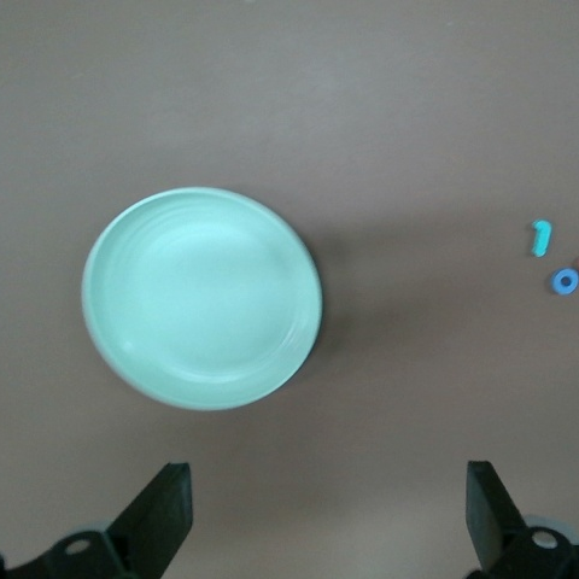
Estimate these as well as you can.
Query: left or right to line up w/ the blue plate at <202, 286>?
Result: Left
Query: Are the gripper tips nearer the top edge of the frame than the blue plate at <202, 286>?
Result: No
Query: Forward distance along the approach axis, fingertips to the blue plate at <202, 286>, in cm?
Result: 25.6 centimetres
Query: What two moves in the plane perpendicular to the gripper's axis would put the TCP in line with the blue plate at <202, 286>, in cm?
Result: Left: 13.0 centimetres / up: 4.8 centimetres
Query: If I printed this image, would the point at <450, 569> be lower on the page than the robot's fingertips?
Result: Yes
